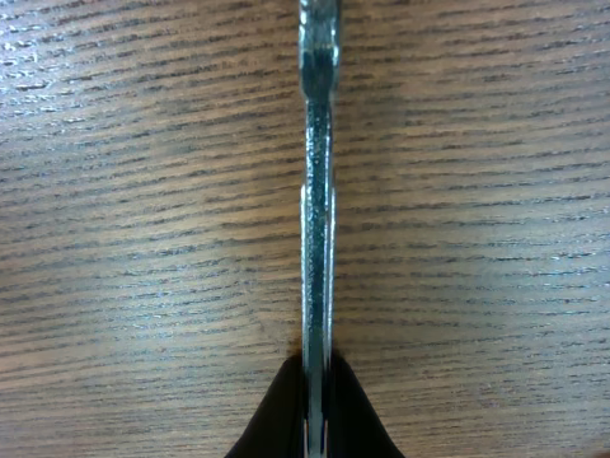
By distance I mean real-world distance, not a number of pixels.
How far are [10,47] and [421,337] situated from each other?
0.09 m

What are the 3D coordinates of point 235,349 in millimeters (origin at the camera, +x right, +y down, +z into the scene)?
(-16, 27, 94)

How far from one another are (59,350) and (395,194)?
0.08m

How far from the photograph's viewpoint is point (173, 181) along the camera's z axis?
0.07 meters

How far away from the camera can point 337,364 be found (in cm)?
8.8

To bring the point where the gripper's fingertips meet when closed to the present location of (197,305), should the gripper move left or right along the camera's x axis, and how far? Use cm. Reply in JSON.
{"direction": "left", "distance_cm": 2.5}

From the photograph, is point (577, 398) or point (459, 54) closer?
point (459, 54)

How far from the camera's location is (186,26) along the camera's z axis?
6.3cm

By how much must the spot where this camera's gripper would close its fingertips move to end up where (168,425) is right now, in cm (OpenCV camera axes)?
(-3.7, 1.6, 1.2)

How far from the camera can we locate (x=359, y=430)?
0.203ft

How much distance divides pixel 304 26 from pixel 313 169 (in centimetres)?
2.3

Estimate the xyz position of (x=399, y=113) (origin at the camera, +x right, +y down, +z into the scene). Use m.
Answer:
(0.016, -0.019, 0.068)

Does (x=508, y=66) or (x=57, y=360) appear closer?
(x=508, y=66)

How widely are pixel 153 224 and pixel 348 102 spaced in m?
0.04

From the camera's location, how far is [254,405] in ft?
0.34

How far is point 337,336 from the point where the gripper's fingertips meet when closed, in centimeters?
1.3

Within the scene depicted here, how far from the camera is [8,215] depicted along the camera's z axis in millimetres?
80

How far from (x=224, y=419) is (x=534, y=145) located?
3.68 inches

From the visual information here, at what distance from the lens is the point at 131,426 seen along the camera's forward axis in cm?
10.8

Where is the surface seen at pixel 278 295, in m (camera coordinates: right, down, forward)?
(-0.005, 0.014, 0.086)

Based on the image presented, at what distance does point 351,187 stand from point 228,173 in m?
0.02

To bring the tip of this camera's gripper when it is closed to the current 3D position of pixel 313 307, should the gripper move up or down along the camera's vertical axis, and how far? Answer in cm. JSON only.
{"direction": "up", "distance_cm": 1.8}

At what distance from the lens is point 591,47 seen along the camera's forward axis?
0.203 ft

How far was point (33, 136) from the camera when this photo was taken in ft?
0.24
